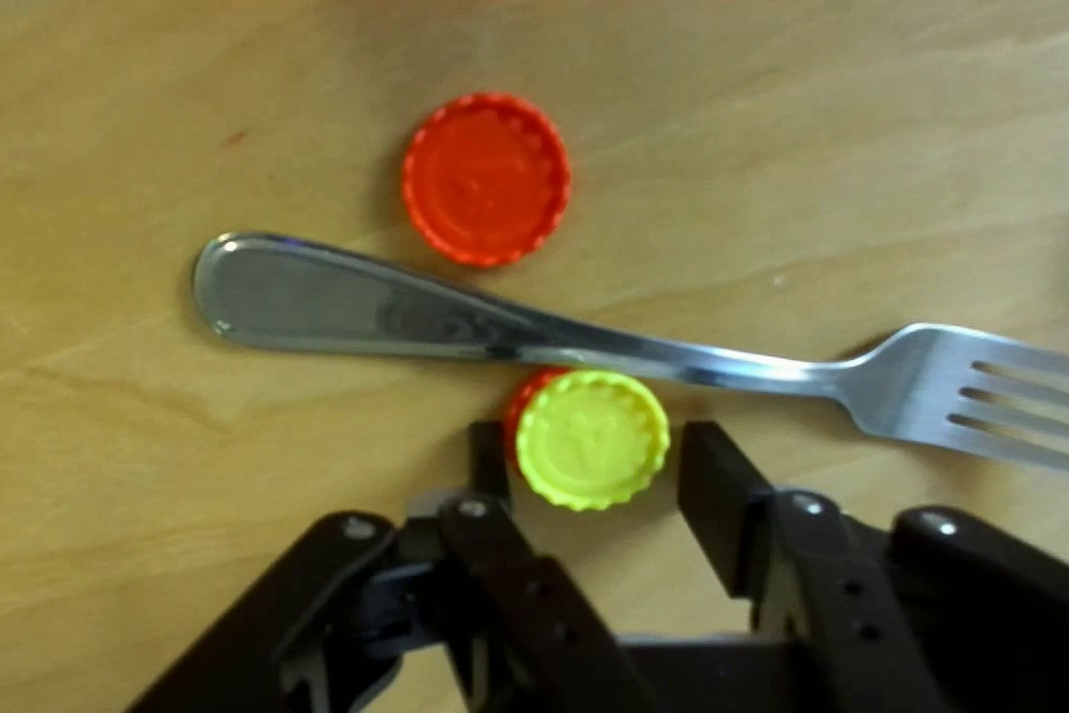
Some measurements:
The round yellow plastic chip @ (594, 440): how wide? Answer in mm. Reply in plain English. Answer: Roughly 35mm.
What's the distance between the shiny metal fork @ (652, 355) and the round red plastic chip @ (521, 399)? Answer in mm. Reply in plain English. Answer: 29mm or so.
